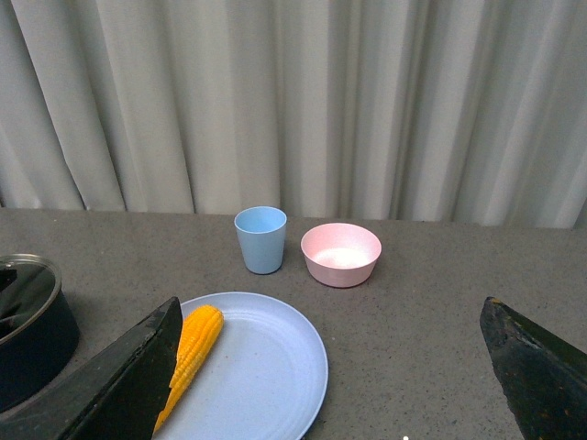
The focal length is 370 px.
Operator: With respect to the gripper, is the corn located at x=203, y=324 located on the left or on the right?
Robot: Left!
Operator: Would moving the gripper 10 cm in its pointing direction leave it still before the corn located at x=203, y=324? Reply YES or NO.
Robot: YES
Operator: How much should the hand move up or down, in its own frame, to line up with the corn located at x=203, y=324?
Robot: 23.7 cm down
